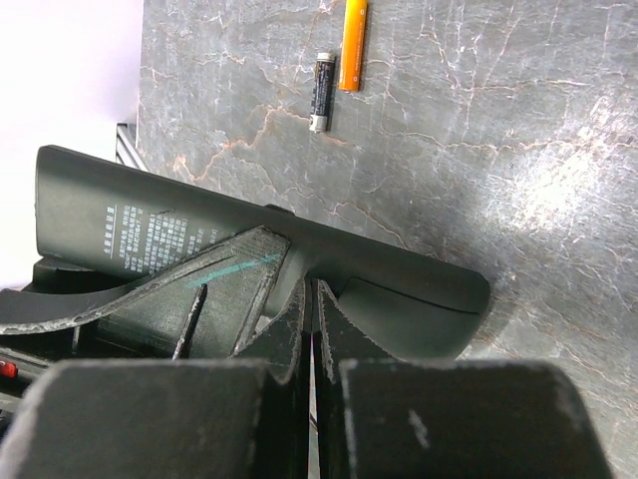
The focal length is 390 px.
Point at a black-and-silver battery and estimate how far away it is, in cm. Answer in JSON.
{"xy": [324, 69], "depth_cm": 21.1}
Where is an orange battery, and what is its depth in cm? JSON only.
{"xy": [355, 40], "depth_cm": 19.3}
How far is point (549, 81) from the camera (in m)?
0.137
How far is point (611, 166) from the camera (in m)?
0.127
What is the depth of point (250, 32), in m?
0.273
